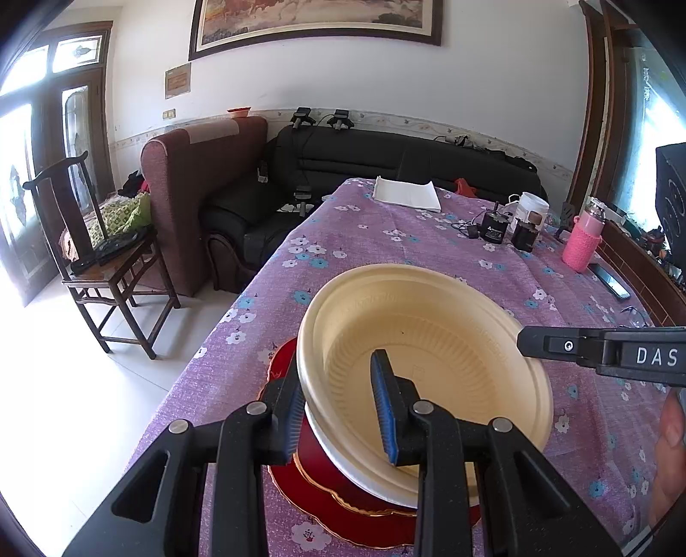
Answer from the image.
* **pixel column 172, row 259 vs pixel column 299, row 148 closest:** Pixel column 172, row 259
* **pixel column 179, row 175 vs pixel column 118, row 319 closest:** Pixel column 179, row 175
* **pixel column 143, row 185 vs pixel column 164, row 139 closest:** Pixel column 164, row 139
